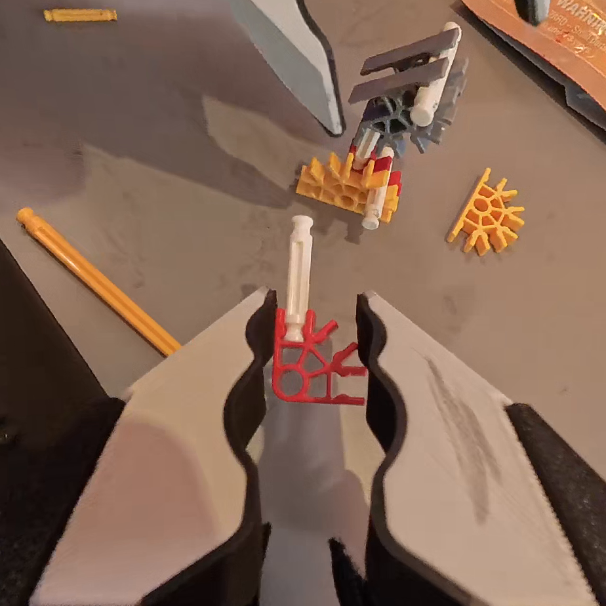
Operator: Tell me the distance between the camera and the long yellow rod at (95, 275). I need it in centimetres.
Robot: Somewhere near 17.2 centimetres.
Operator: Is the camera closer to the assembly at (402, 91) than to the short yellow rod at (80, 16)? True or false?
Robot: true
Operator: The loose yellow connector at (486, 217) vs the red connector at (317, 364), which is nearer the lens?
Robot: Closer: the red connector
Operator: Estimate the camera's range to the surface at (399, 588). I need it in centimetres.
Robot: I'd say 6.9 centimetres.
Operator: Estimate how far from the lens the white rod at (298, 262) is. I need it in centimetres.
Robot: Roughly 13.6 centimetres.
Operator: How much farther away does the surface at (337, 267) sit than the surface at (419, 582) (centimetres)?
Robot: Something like 13.1 centimetres.
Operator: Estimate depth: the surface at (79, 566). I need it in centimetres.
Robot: Close to 6.5 centimetres.
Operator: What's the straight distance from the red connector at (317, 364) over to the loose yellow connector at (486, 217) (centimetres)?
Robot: 10.9 centimetres or so.
